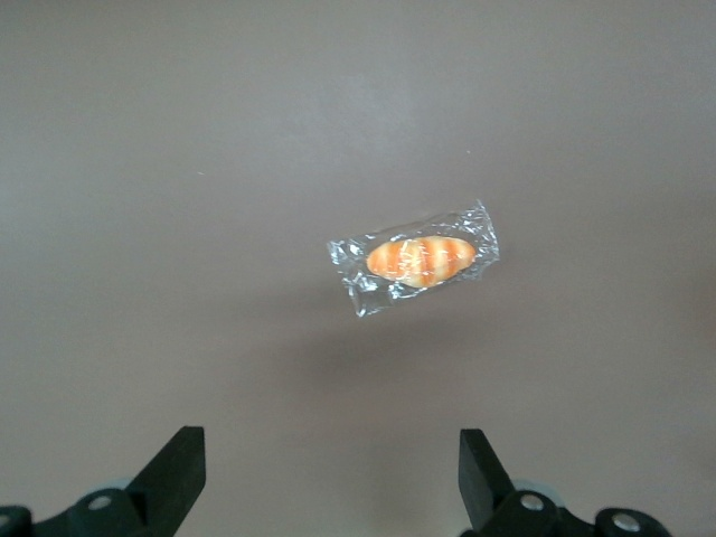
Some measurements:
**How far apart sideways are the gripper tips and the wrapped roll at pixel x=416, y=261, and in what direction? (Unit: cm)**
8.2 cm to the right.

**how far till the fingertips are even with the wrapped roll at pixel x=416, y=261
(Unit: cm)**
Approx. 37.4 cm.

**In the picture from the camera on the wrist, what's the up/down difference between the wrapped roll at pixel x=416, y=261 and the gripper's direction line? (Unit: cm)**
0.7 cm up.

